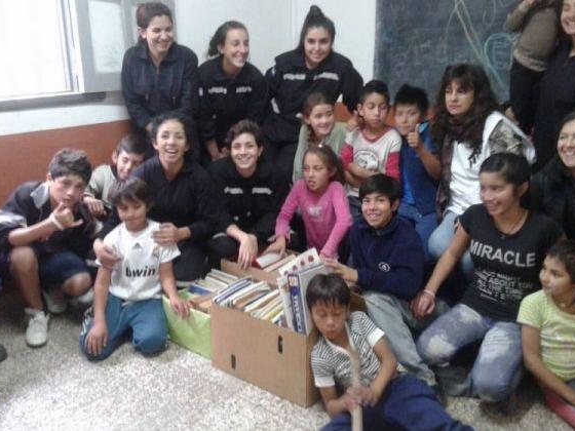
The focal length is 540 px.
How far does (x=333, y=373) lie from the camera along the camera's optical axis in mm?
1653

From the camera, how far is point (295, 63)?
2.86 m

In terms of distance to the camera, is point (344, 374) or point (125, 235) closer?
point (344, 374)

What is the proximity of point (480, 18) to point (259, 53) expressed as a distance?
1.42 m

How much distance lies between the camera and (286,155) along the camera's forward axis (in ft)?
9.36

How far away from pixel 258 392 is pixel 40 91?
6.03ft

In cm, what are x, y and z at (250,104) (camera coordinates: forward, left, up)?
(297, 20, 61)

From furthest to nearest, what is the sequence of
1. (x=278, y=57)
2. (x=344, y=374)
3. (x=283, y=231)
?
1. (x=278, y=57)
2. (x=283, y=231)
3. (x=344, y=374)

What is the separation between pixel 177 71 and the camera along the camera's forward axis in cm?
281

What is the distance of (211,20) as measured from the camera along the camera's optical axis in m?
3.28

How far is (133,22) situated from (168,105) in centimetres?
48

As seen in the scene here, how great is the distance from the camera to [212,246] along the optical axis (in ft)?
7.99

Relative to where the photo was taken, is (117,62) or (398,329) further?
(117,62)

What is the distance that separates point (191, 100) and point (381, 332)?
173cm

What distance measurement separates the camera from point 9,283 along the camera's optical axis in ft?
8.49

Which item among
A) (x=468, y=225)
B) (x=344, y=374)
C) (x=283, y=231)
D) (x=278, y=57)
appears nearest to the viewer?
(x=344, y=374)

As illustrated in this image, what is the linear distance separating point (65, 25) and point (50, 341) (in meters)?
1.53

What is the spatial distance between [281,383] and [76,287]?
3.42 feet

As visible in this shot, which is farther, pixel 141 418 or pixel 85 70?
pixel 85 70

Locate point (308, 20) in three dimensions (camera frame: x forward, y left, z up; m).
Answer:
(2.78, -0.11, 1.00)

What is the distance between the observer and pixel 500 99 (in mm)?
3023

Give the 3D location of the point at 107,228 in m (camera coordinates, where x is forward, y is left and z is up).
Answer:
(2.26, 0.75, -0.05)

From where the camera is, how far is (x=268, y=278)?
2.14 meters
